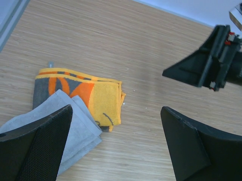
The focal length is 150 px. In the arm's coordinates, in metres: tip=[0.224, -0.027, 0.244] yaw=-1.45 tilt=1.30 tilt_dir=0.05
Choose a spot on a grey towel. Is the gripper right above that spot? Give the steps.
Grey towel: pixel (73, 126)
Spot straight below the gripper: (96, 135)
Error right in the picture ≈ -0.050 m
Error up in the picture ≈ 0.016 m
Picture right, in the arm's axes = (cos(yaw), sin(yaw)) = (cos(-1.45), sin(-1.45)) = (0.121, -0.993)
Picture up, in the arm's axes = (-sin(yaw), cos(yaw)) = (0.993, 0.121)
Move = error right * picture right + error up * picture up = -0.050 * (0.121, -0.993) + 0.016 * (0.993, 0.121) = (0.010, 0.052) m
New position = tip + move = (0.224, -0.027) + (0.010, 0.052) = (0.234, 0.025) m
Distance to move = sqrt(0.010^2 + 0.052^2) = 0.053 m
Lined up (within 0.02 m)? 0.053 >= 0.02, so no
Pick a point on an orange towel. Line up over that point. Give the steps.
Orange towel: pixel (96, 94)
Spot straight below the gripper: (96, 135)
Error right in the picture ≈ -0.005 m
Error up in the picture ≈ 0.104 m
Picture right, in the arm's axes = (cos(yaw), sin(yaw)) = (cos(-1.45), sin(-1.45)) = (0.121, -0.993)
Picture up, in the arm's axes = (-sin(yaw), cos(yaw)) = (0.993, 0.121)
Move = error right * picture right + error up * picture up = -0.005 * (0.121, -0.993) + 0.104 * (0.993, 0.121) = (0.103, 0.018) m
New position = tip + move = (0.224, -0.027) + (0.103, 0.018) = (0.327, -0.009) m
Distance to move = sqrt(0.103^2 + 0.018^2) = 0.105 m
Lined up to begin with (within 0.02 m)? 0.105 >= 0.02, so no
